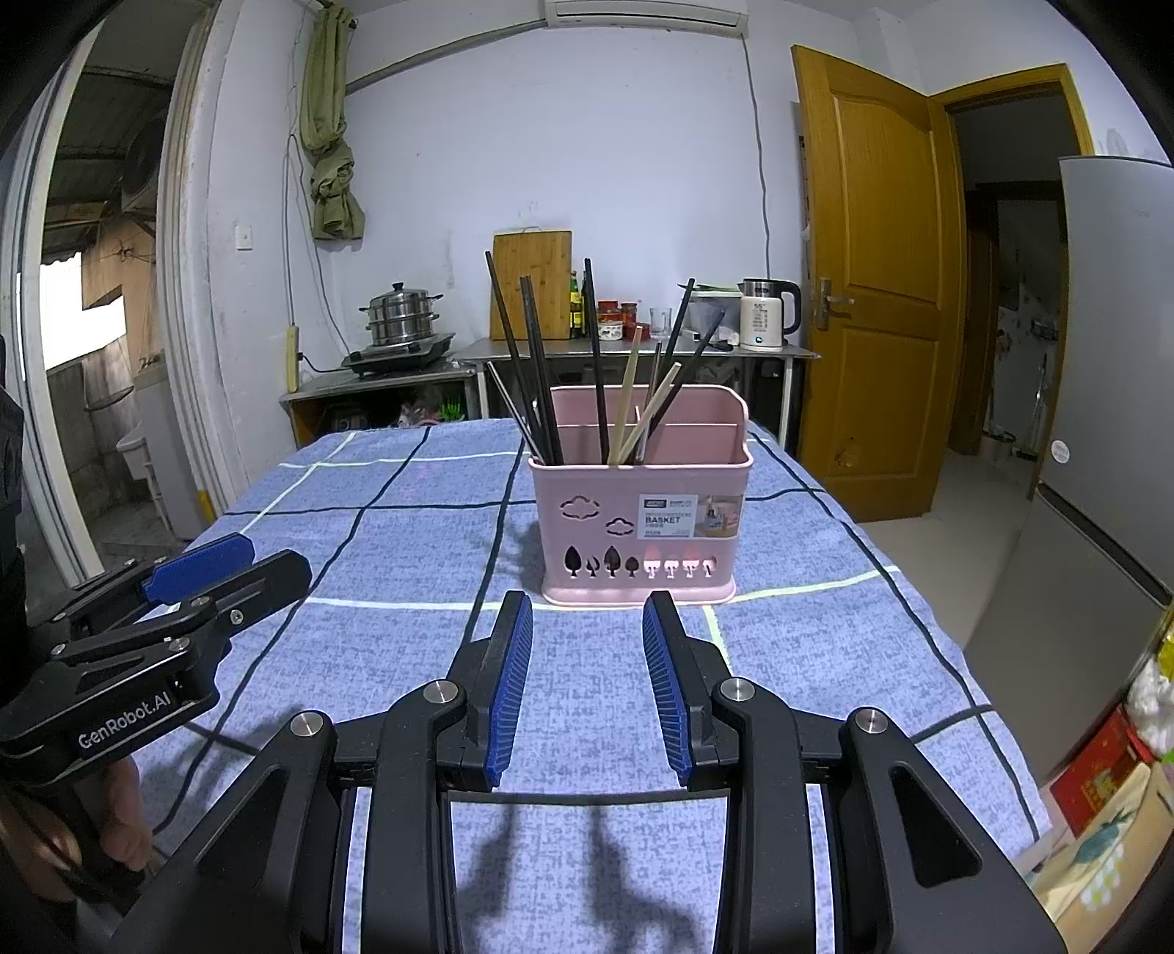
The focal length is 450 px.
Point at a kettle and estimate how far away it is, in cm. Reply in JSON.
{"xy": [760, 332], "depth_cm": 127.8}
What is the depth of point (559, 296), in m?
1.58
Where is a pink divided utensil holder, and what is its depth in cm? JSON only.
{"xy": [625, 534], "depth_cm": 30.0}
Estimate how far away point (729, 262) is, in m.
1.57
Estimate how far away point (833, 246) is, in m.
1.22
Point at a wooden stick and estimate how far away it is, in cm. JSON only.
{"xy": [666, 385], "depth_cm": 24.6}
